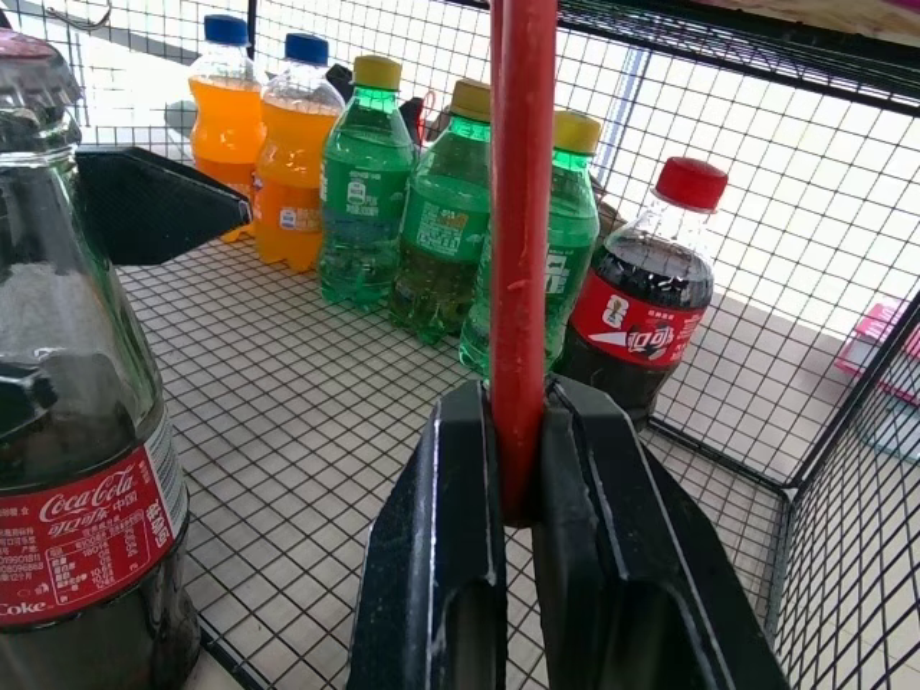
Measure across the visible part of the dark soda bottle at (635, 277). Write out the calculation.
Real size ≈ 6.0 cm
Endpoints: (593, 256), (704, 311)
Apparent size = √((704 − 593)² + (311 − 256)²) = 124 px
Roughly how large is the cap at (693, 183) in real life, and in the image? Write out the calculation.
Real size ≈ 2.9 cm
Endpoints: (660, 172), (721, 194)
Apparent size = √((721 − 660)² + (194 − 172)²) = 65 px
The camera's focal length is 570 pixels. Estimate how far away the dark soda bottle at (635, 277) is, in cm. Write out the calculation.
Distance = focal length × real size ÷ apparent size = 570 × 6.0 ÷ 124 = 27.6 cm
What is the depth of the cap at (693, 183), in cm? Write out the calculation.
Distance = focal length × real size ÷ apparent size = 570 × 2.9 ÷ 65 = 25.4 cm
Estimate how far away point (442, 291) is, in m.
0.373
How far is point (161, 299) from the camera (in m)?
0.377
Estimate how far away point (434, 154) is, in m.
0.343
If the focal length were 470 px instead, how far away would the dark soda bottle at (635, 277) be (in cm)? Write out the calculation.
Distance = focal length × real size ÷ apparent size = 470 × 6.0 ÷ 124 = 22.7 cm
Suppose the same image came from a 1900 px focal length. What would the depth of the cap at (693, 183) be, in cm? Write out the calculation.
Distance = focal length × real size ÷ apparent size = 1900 × 2.9 ÷ 65 = 84.8 cm
